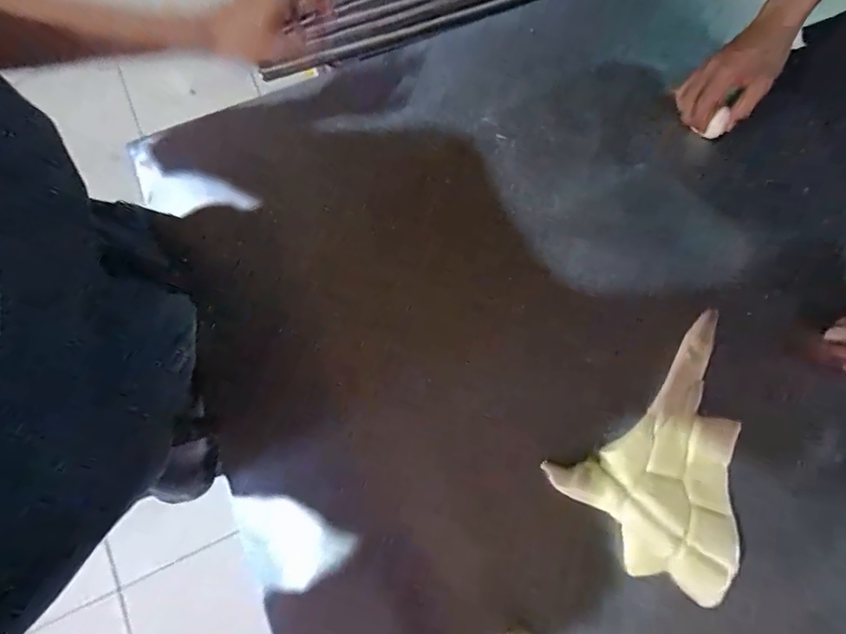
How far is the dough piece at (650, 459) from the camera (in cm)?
54.4
